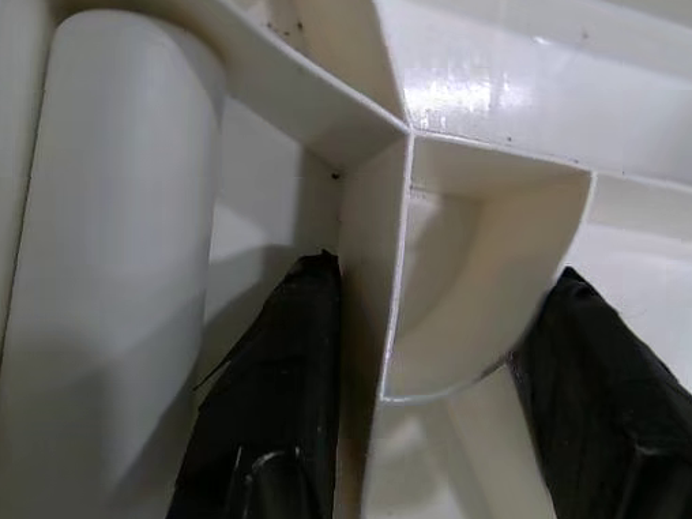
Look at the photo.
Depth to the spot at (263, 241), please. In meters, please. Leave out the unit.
0.099
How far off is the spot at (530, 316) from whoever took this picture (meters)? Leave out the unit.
0.087
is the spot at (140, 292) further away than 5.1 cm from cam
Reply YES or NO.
YES
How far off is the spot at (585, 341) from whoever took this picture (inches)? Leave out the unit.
2.9
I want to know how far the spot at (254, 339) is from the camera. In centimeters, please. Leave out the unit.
7.1
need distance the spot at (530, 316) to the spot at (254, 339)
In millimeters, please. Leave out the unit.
44
